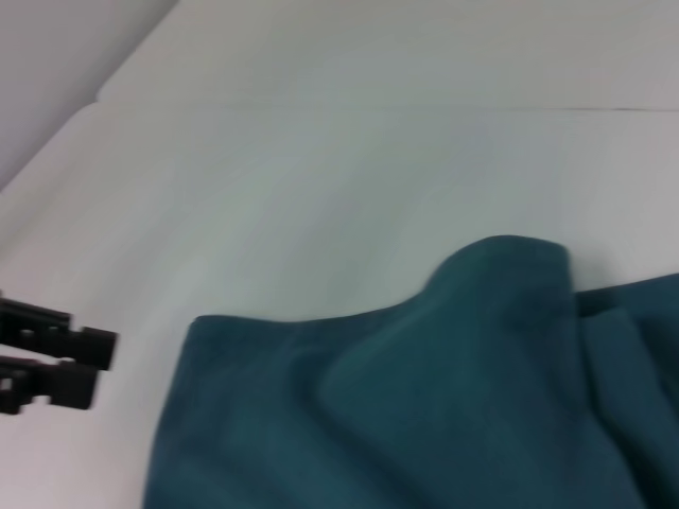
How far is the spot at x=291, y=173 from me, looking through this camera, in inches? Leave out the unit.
18.8
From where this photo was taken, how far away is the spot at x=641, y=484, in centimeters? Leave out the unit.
24.7
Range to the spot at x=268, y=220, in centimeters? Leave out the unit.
45.4
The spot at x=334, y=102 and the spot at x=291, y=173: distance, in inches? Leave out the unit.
3.1
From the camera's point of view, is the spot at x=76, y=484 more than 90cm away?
No.
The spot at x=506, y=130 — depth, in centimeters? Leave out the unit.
40.8
